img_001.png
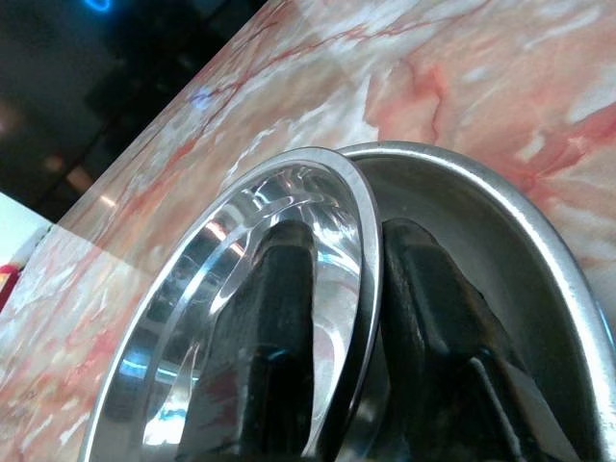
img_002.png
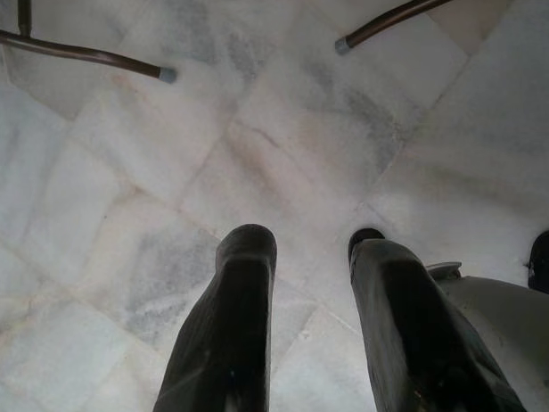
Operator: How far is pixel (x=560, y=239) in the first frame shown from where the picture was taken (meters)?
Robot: 0.091 meters.
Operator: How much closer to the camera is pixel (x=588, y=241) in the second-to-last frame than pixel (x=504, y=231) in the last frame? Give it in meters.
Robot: 0.466 meters.
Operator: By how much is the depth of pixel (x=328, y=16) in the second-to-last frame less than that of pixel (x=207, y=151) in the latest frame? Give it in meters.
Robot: 0.253 meters.
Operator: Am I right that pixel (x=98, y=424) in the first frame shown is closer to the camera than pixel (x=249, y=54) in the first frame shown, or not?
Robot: Yes.
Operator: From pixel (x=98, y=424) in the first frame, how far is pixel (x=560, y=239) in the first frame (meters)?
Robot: 0.175 meters.
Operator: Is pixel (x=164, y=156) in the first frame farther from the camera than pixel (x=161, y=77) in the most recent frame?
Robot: No.
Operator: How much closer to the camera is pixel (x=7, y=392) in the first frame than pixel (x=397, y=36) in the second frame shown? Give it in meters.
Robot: 0.208 meters.
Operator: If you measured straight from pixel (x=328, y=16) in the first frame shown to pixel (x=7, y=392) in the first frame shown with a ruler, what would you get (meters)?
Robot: 0.517 meters.
